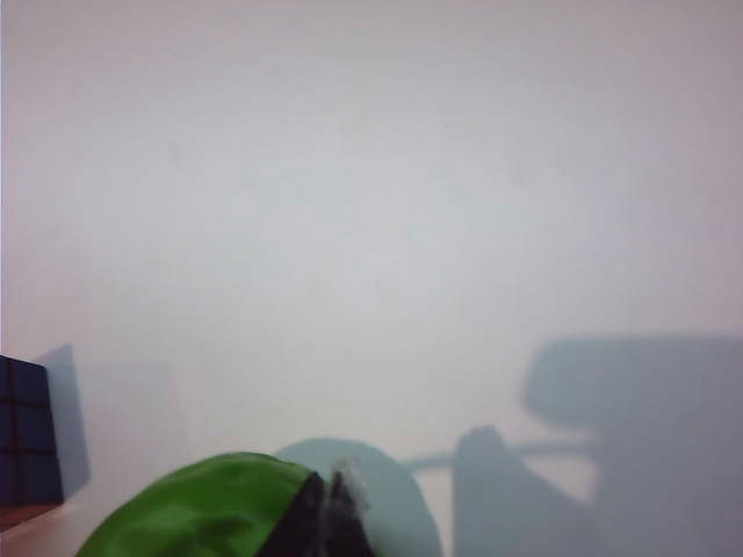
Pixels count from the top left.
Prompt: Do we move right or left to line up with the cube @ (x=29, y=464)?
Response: Left

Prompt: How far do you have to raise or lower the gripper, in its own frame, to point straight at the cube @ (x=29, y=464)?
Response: Down by 7.5 cm

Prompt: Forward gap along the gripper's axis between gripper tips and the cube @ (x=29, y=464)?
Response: 6.2 cm

